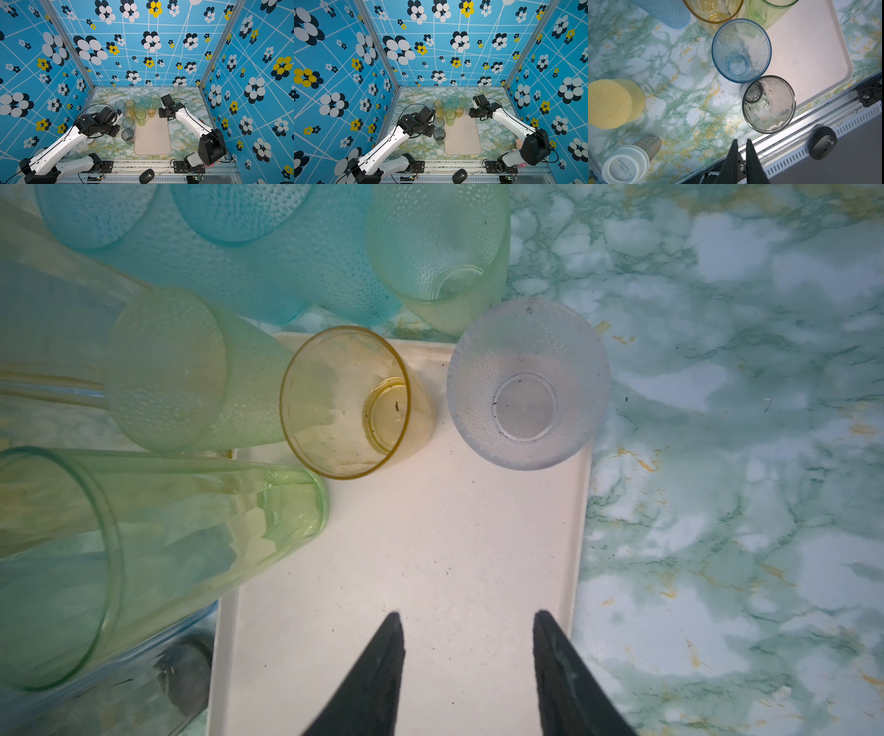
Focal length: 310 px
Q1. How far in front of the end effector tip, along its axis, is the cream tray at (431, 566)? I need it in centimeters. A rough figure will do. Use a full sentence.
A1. The forward distance from the fingertips along the gripper's axis to the cream tray at (431, 566) is 11 cm.

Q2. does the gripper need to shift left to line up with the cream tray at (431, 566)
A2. Yes

